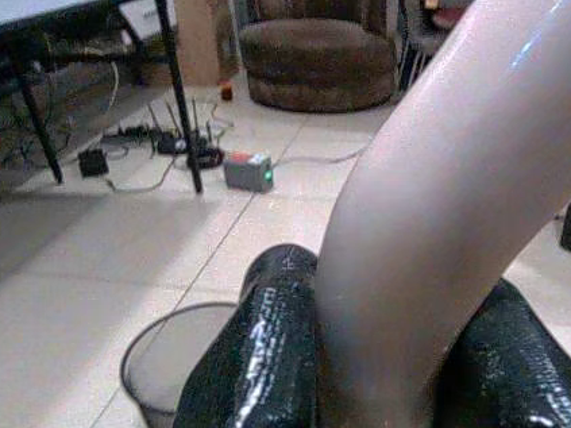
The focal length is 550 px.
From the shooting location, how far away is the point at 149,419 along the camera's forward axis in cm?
80.4

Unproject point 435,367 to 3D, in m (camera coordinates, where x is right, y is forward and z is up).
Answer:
(0.020, 0.071, -0.020)

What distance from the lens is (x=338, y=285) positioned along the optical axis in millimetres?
69

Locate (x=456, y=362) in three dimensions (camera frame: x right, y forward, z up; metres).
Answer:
(0.022, 0.070, -0.019)

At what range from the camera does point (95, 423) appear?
1017 mm

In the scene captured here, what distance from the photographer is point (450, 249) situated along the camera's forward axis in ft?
0.199

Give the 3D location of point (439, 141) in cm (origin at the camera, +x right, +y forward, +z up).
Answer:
(1.7, 6.0, 0.8)

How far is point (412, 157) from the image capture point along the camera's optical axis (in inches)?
2.42

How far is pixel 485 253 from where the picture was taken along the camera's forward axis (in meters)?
0.062

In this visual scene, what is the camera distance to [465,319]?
0.068 meters

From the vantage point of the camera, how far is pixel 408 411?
0.075m

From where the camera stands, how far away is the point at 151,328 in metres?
0.863
